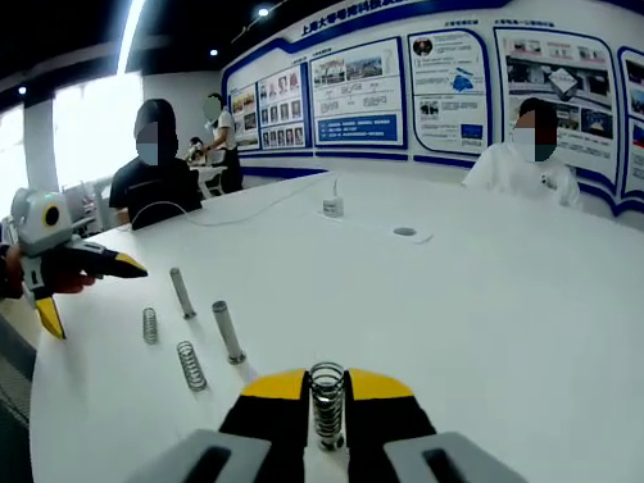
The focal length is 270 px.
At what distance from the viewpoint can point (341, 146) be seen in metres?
2.751

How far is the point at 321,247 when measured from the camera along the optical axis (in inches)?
16.79

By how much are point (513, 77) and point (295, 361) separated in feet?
7.137

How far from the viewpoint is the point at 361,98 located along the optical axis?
2.344 metres

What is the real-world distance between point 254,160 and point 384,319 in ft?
13.997

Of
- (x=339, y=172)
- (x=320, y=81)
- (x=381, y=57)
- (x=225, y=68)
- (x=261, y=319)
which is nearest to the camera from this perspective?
(x=261, y=319)

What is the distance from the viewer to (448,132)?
187.3 centimetres

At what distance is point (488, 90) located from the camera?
148.9 cm

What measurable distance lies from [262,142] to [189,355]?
4.013m

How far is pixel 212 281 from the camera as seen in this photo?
34.2 centimetres

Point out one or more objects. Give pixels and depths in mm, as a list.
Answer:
- spring (326, 405): 111 mm

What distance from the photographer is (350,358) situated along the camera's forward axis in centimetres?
20.7

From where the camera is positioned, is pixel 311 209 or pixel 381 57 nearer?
pixel 311 209

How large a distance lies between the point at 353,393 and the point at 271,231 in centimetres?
45.0

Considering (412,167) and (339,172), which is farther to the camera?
(412,167)

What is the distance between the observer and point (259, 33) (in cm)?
307.4

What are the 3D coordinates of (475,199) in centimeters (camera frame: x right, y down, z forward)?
(44.2, -12.3, 68.4)

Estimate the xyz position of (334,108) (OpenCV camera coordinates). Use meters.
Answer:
(0.124, -1.419, 2.624)
